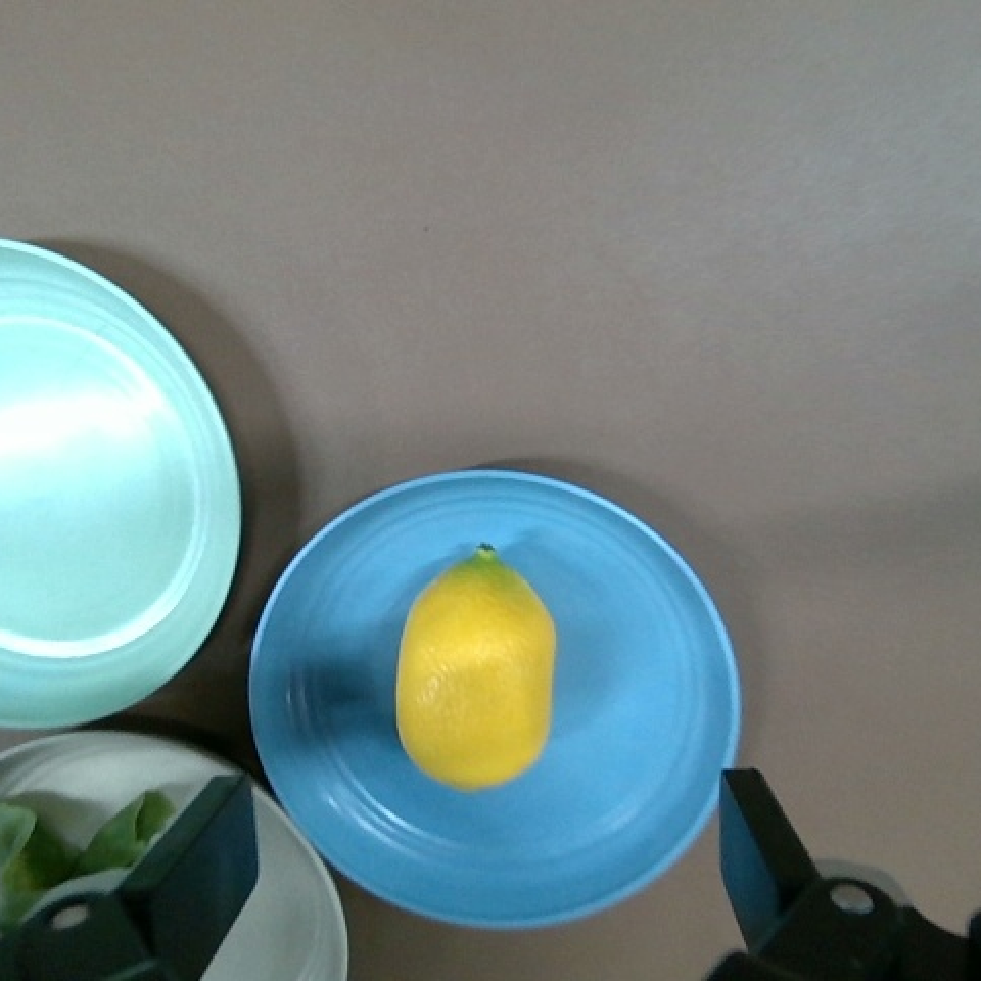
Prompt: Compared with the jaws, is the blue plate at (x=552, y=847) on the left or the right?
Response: right

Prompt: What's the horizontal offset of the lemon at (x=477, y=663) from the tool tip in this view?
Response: left 1.1 centimetres

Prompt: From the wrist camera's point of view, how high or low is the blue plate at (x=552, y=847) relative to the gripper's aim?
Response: down 11.4 centimetres

